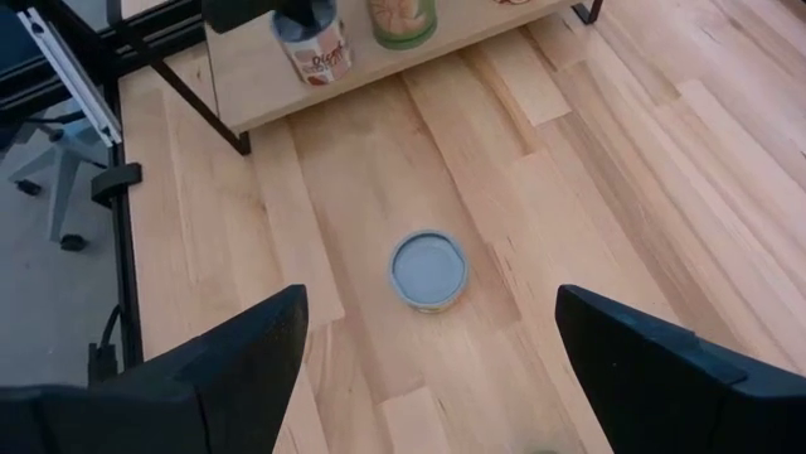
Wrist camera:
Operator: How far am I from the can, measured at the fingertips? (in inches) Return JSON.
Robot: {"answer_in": 8.9}
